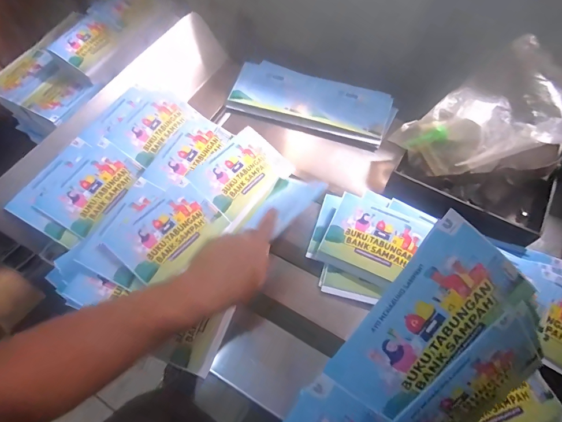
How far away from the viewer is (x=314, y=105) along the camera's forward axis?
670 mm

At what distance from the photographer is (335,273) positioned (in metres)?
0.516

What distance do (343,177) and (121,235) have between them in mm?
377

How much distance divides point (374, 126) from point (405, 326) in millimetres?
465

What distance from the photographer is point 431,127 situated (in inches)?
21.90

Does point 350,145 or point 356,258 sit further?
point 350,145

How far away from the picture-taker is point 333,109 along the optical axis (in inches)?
26.26

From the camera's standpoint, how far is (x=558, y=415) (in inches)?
16.35

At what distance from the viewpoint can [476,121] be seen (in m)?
0.541

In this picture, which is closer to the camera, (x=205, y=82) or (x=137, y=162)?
(x=137, y=162)

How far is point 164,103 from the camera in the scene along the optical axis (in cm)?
65.4

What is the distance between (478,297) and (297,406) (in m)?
0.160

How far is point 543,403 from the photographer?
0.417m

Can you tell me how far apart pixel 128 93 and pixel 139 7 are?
0.418 metres

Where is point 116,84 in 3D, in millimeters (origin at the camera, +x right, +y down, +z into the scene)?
(-297, -227, 621)

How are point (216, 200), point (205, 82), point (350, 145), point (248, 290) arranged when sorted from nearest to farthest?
point (248, 290)
point (216, 200)
point (350, 145)
point (205, 82)

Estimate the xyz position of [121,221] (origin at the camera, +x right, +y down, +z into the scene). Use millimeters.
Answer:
(-240, 16, 516)

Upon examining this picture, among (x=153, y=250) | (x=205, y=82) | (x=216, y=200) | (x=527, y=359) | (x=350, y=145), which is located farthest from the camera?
(x=205, y=82)

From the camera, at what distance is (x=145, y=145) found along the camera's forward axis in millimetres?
623

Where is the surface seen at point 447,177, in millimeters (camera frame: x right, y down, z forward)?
(264, -53, 545)

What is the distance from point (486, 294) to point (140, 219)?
17.77 inches

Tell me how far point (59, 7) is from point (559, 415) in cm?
158.7
